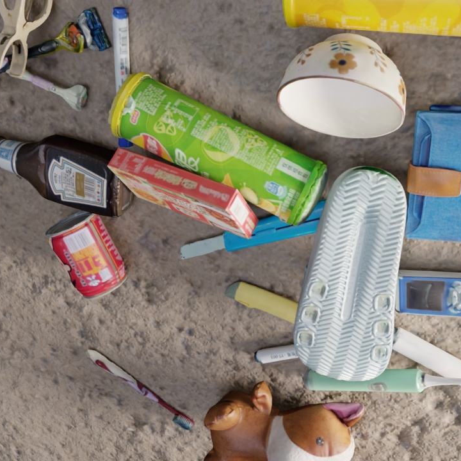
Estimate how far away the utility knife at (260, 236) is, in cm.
66.0
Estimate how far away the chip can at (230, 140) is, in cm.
59.4
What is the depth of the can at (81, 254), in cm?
71.2
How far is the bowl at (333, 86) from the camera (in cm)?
52.2
